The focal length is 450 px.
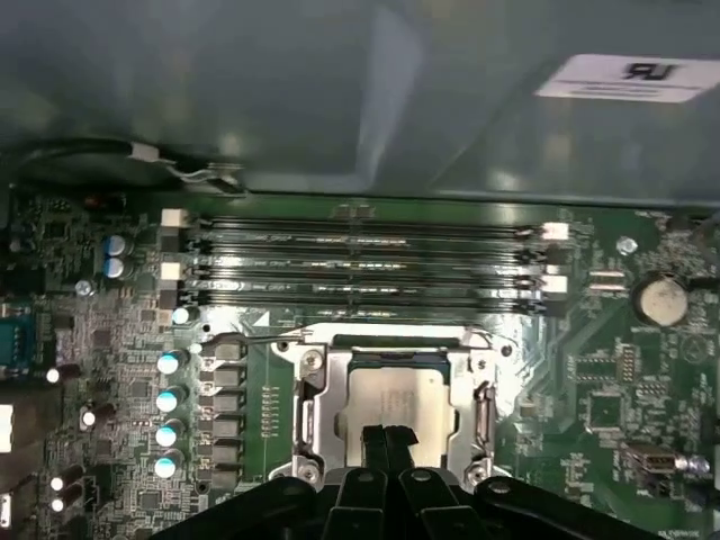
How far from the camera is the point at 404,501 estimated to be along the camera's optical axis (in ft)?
0.344

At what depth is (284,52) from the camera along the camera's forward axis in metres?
0.079

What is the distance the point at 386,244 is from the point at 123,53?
121 millimetres

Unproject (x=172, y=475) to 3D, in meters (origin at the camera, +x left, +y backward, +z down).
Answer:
(0.077, -0.183, 0.083)

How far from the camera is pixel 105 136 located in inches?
5.15

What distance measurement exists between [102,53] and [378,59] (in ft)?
0.171

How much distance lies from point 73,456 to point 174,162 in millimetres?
131

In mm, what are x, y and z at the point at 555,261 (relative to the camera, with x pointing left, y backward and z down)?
(-77, -174, -5)

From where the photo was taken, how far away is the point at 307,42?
0.247 ft

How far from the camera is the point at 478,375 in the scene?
18.4cm

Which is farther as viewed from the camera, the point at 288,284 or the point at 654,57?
the point at 288,284

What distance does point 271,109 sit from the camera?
4.22 inches

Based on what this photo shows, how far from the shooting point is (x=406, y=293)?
0.612 ft

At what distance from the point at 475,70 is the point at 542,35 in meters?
0.015

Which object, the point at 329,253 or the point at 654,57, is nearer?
the point at 654,57

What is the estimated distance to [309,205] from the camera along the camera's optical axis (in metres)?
0.186

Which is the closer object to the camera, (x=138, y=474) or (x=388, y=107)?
(x=388, y=107)
